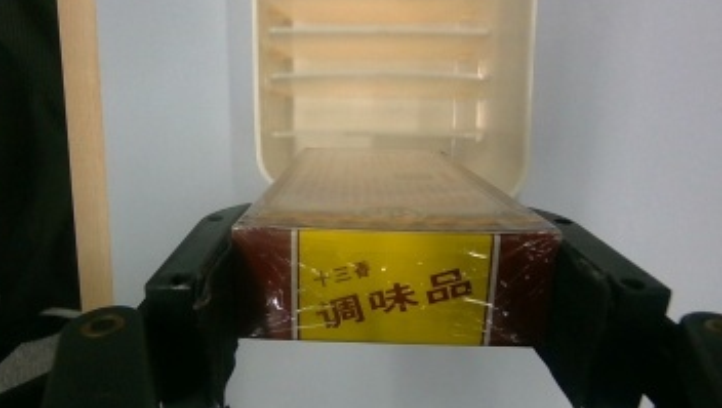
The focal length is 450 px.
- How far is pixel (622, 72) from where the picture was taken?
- ~12.8 inches
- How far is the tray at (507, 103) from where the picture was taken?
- ~9.6 inches
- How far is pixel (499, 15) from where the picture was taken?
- ~9.7 inches
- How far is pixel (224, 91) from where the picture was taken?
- ~12.0 inches
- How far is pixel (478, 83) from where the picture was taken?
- ~10.6 inches
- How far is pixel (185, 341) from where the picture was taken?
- ~2.7 inches
